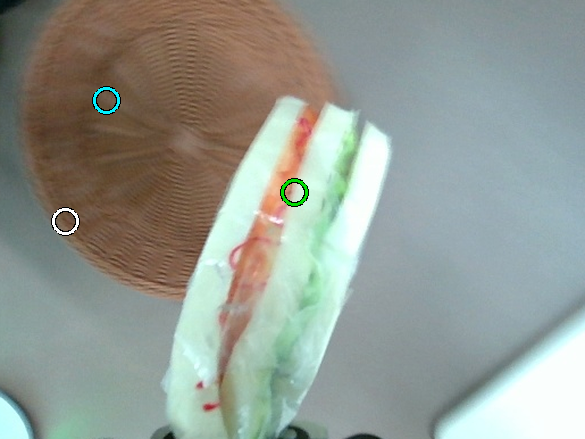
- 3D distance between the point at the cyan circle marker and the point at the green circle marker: 0.386 metres.
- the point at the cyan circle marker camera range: 0.445 metres.
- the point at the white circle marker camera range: 0.433 metres.
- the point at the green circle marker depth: 0.124 metres.
